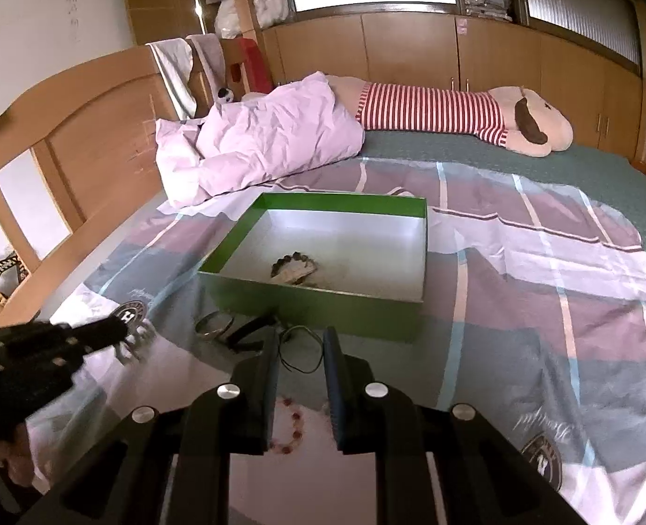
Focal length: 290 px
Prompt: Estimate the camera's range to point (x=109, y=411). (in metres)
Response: 0.253

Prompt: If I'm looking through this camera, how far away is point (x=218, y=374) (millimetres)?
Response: 306

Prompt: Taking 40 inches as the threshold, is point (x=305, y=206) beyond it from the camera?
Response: no

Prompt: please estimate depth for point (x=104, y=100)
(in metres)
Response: 0.461

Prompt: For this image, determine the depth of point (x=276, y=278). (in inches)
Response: 16.5

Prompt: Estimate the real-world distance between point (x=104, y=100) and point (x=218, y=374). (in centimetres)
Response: 68.0

